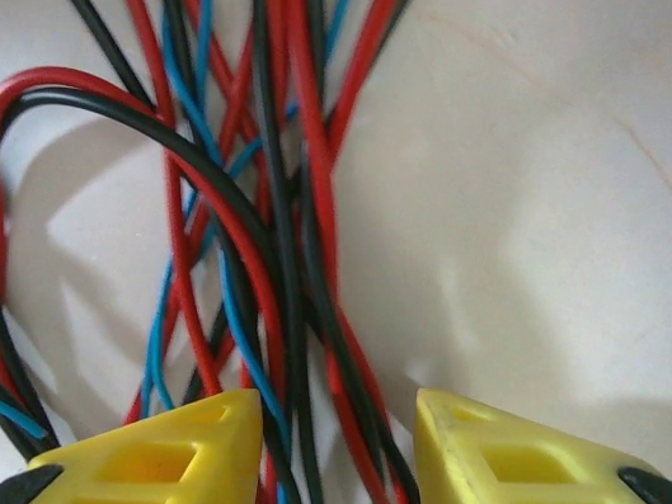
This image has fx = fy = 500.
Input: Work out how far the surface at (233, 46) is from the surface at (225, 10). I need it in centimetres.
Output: 0.6 centimetres
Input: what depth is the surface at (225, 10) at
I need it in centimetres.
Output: 9.1 centimetres
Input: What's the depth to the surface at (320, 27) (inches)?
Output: 3.4 inches
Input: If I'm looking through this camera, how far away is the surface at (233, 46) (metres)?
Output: 0.093 metres
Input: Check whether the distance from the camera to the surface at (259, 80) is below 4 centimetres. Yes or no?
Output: no
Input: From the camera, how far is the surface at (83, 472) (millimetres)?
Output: 64 millimetres
